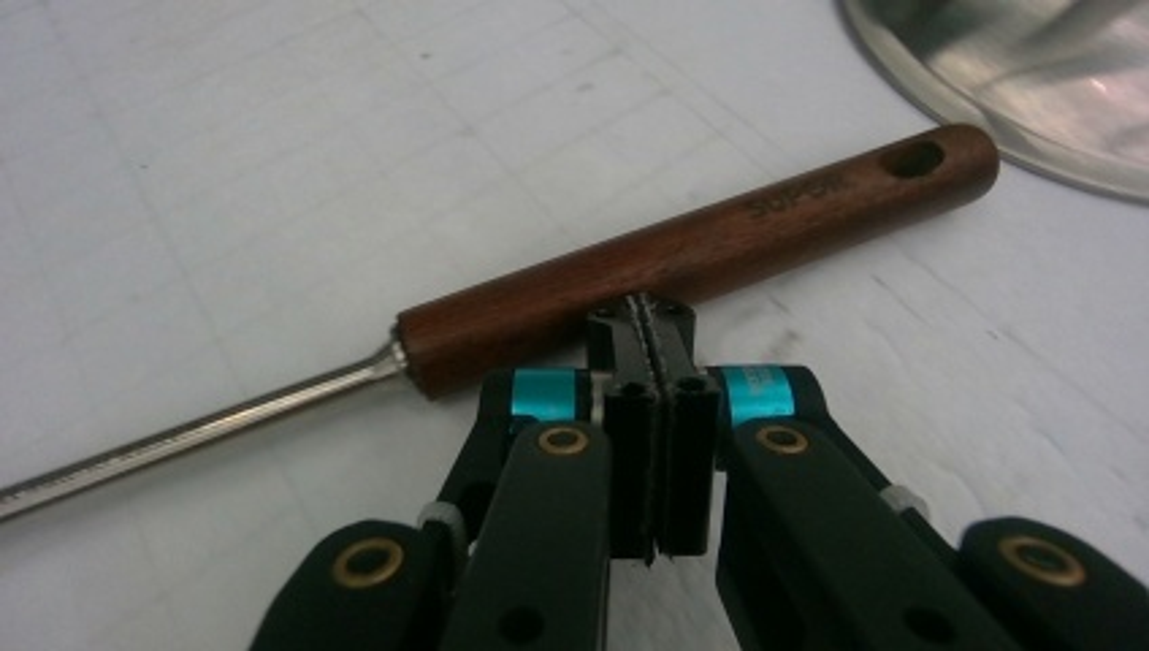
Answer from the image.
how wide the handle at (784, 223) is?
1.6 cm.
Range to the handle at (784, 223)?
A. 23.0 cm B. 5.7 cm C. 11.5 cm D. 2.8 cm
C.
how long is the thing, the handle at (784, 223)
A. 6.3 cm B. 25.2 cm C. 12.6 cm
C.
